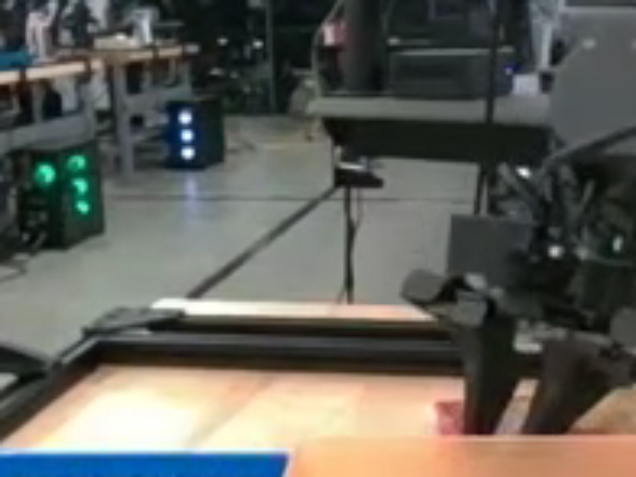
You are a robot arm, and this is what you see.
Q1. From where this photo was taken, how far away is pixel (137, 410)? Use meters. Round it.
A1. 0.70 meters

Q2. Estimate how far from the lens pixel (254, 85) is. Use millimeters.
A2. 5609 millimeters

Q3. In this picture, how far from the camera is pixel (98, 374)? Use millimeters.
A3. 777 millimeters

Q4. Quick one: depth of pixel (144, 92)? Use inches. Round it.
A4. 222 inches

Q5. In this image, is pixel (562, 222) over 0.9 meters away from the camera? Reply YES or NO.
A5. NO

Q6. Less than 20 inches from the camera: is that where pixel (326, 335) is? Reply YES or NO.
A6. NO

